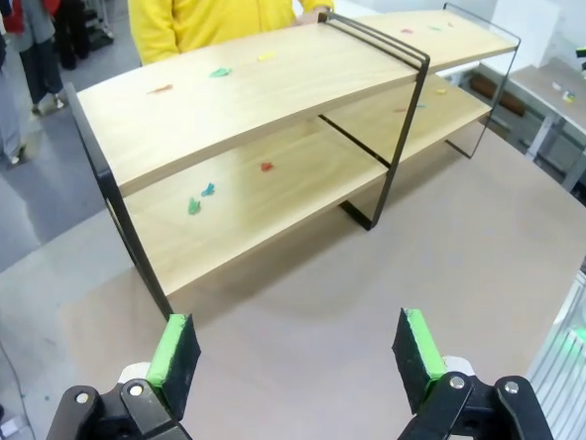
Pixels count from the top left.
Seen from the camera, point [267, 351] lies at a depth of 52.5 centimeters.
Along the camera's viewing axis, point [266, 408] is 46.7 centimeters out.
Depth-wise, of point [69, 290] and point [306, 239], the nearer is point [306, 239].
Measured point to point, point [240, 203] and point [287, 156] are 12.6 centimeters apart.
